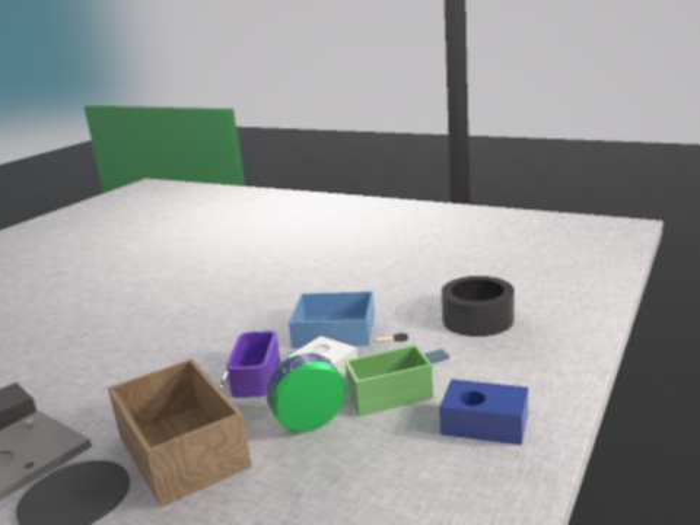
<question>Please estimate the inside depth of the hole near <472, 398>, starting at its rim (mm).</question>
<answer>16 millimeters.</answer>
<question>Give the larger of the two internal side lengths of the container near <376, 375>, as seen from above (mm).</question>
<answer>85 millimeters.</answer>
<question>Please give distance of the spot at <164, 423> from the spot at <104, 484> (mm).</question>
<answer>105 millimeters.</answer>
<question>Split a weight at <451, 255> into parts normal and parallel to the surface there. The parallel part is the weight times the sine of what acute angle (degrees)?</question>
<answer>0 deg.</answer>
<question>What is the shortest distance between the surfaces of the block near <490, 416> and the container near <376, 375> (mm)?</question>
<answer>26 millimeters.</answer>
